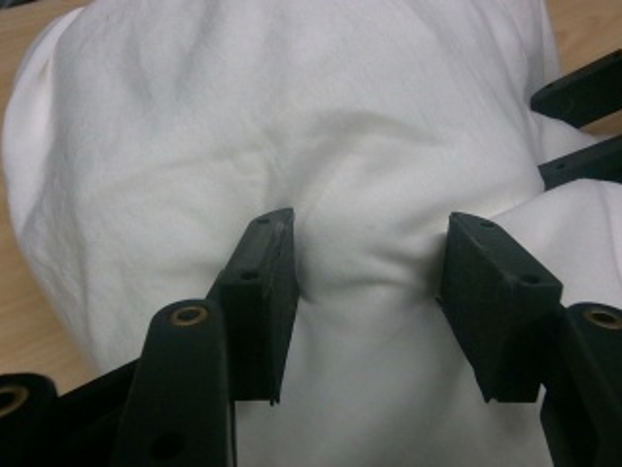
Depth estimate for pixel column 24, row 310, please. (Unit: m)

0.16 metres

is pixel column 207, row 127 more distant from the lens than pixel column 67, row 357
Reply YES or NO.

NO

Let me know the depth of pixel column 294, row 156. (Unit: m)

0.11 metres

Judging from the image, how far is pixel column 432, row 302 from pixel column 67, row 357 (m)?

0.13 metres

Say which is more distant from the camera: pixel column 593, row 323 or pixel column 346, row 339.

pixel column 346, row 339

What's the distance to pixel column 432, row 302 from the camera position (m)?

0.10 metres

